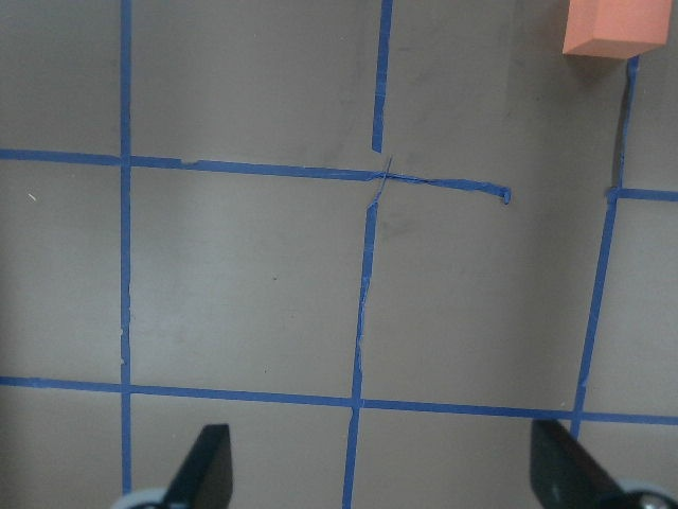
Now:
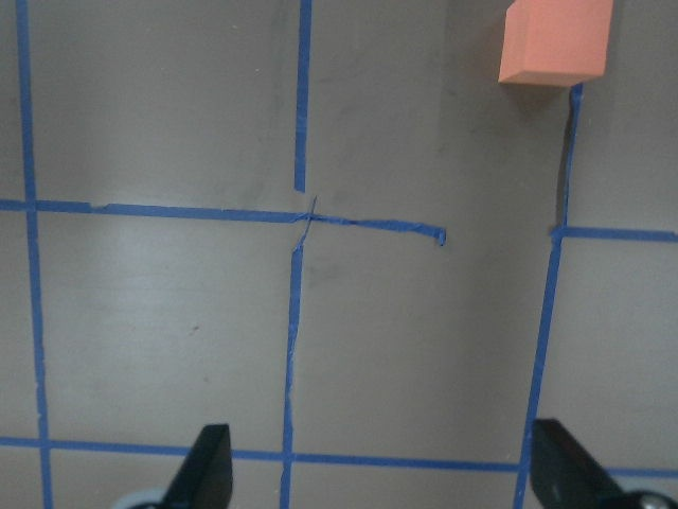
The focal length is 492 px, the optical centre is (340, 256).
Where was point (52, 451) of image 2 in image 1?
[133, 395]
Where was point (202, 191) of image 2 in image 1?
[287, 150]
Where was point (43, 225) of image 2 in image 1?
[136, 179]
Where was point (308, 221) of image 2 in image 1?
[384, 179]
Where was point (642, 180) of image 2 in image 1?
out of view
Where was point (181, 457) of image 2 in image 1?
[255, 403]
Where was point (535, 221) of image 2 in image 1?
[592, 182]
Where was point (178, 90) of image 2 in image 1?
[269, 55]
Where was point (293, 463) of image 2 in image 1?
[362, 409]
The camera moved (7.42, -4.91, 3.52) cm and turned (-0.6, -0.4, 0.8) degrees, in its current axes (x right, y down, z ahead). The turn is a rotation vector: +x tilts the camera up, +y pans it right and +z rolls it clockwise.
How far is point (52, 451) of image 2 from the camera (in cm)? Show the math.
Match in image 1: (133, 395)
Lens distortion: small
With the camera's turn undone = (133, 395) rotated by (0.6, 0.4, -0.8) degrees = (140, 392)
Parallax in x = 140 - 52 = 88 px
Pixels from centre = 140 - 340 = -200 px
Depth = (focal length * move right - pixels from centre * move ahead) / parallax = (492 * 7.42 - (-200) * 3.52) / 88 = (3650.64 - (-704)) / 88 = 4354.64 / 88 = 49.5 cm
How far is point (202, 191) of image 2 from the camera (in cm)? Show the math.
Match in image 1: (287, 150)
Lens distortion: small
With the camera's turn undone = (287, 150) rotated by (0.6, 0.4, -0.8) degrees = (289, 145)
Parallax in x = 289 - 202 = 87 px
Pixels from centre = 289 - 340 = -51 px
Depth = (focal length * move right - pixels from centre * move ahead) / parallax = (492 * 7.42 - (-51) * 3.52) / 87 = (3650.64 - (-179.52)) / 87 = 3830.16 / 87 = 44.0 cm
